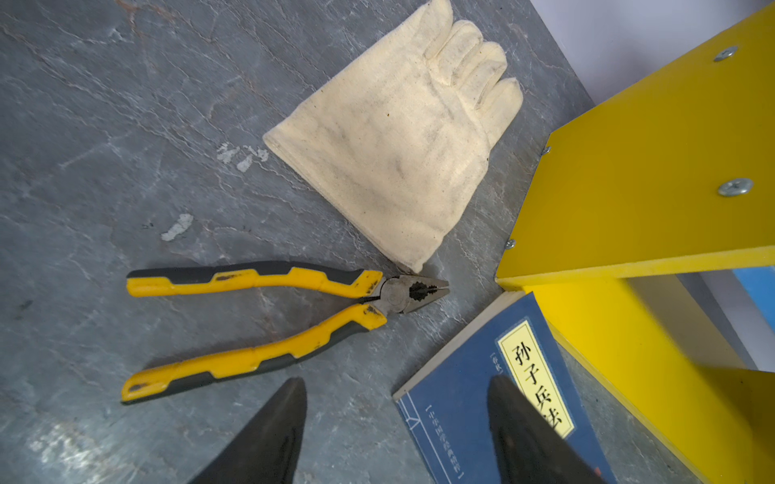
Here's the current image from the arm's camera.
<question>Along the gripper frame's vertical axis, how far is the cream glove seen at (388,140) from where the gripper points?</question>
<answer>Shift 6cm up.</answer>
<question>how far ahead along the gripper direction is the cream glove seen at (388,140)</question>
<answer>Looks like 16cm.</answer>
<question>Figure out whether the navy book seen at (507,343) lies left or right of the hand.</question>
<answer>The answer is right.</answer>
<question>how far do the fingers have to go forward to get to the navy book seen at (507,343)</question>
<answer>Around 9cm to go.</answer>
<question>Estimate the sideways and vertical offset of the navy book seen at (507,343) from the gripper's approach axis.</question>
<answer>Move the gripper 9cm right and 7cm down.</answer>
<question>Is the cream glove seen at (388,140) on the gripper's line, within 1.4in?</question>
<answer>Nope</answer>
